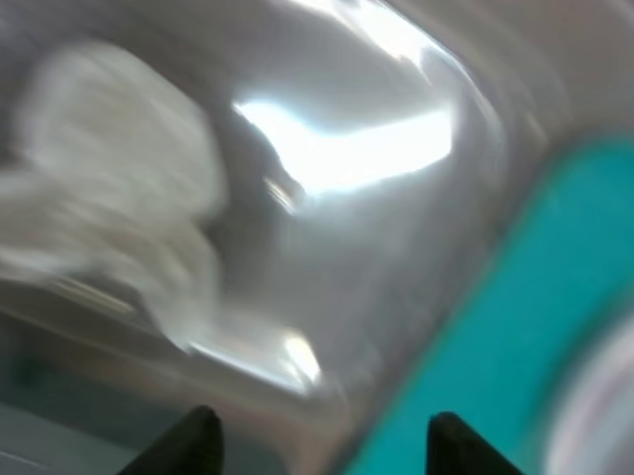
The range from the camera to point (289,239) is 0.212 metres.
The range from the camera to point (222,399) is 0.230 metres.
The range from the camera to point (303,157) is 0.206 metres.
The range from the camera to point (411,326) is 0.233 metres.
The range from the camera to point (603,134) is 0.225 metres.
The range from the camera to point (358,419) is 0.244 metres.
